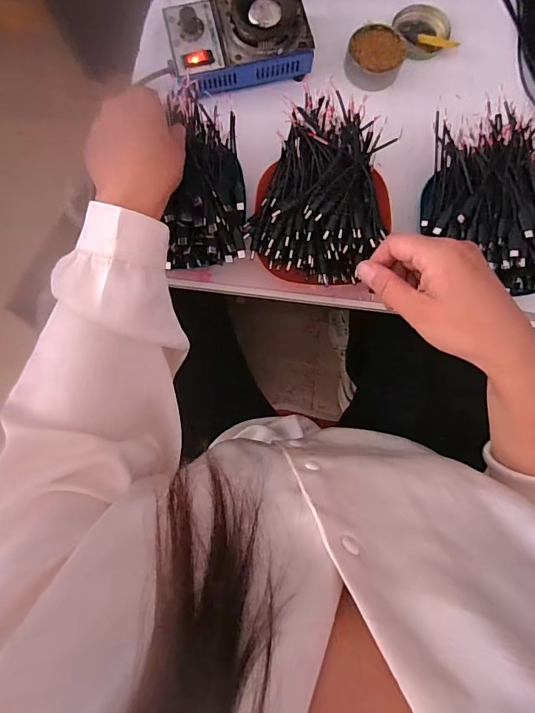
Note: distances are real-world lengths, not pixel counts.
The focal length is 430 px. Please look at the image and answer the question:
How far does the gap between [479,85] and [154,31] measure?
1.252 ft

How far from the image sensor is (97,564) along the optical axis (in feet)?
0.78

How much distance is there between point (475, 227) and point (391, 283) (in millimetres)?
136

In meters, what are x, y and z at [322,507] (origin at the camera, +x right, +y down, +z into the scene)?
(0.033, 0.089, 0.270)

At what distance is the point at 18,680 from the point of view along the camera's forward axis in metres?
0.19

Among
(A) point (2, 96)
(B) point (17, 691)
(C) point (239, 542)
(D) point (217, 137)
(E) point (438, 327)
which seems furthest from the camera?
(A) point (2, 96)

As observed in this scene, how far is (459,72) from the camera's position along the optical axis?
47.6 centimetres

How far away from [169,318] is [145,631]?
22.0 cm

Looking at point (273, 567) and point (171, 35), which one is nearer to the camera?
point (273, 567)

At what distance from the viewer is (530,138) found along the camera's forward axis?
1.333 ft

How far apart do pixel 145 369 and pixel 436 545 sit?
230 millimetres

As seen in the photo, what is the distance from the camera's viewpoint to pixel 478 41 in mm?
477

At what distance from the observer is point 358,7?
0.49 metres

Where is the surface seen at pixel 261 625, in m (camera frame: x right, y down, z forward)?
(-0.003, 0.116, 0.200)

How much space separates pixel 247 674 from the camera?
0.18 meters

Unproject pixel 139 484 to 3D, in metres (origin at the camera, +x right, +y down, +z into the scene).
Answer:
(-0.092, 0.089, 0.313)

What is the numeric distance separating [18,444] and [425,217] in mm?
415

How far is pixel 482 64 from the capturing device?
47.5 centimetres

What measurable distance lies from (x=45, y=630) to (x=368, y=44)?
22.41 inches

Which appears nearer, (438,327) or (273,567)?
(273,567)

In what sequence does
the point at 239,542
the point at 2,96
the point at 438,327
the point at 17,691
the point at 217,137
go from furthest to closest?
the point at 2,96
the point at 217,137
the point at 438,327
the point at 239,542
the point at 17,691

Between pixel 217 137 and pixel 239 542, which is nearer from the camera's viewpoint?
pixel 239 542

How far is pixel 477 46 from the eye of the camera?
477 mm
